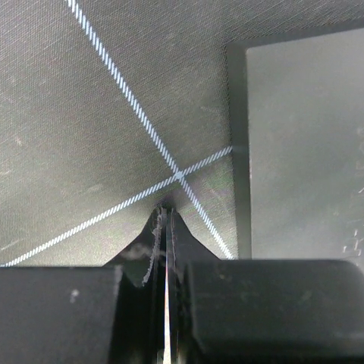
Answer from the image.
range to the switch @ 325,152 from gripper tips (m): 0.077
